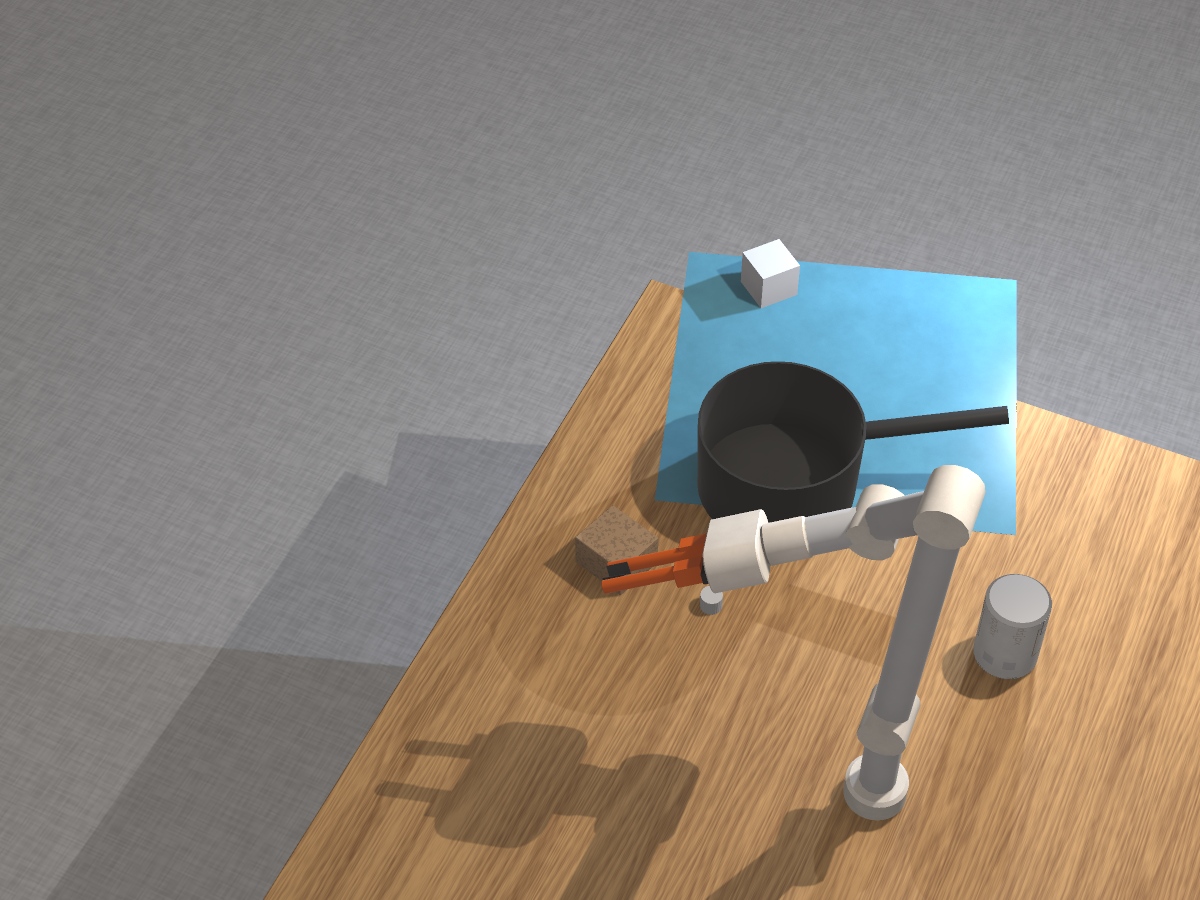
**Question:** Camera-wise, the cube at pixel [770, 273] or the can at pixel [1012, 626], which is closer? Format: JSON
**Answer:** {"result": "can"}

**Question:** I'd like to know how much farther the spot at pixel [918, 119] is than the box at pixel [612, 542] from where the camera is. (Unit: m) Format: JSON
**Answer:** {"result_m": 1.68}

**Question:** So how far away from us is the cap at pixel [710, 601] in this picture? (Unit: m) Format: JSON
**Answer:** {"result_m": 2.48}

**Question:** Is the gap between the camera and the spot at pixel [926, 637] smaller than 3 m? Format: JSON
**Answer:** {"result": true}

**Question:** Give the depth of the spot at pixel [1014, 582] relative to the camera. (Unit: m) Format: JSON
**Answer:** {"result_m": 2.39}

**Question:** Is the camera more than 1.8 m away from the spot at pixel [604, 335]? Format: JSON
**Answer:** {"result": true}

**Question:** From the camera's viewpoint, is the spot at pixel [546, 667] closer in than the spot at pixel [279, 557]? Format: JSON
**Answer:** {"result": true}

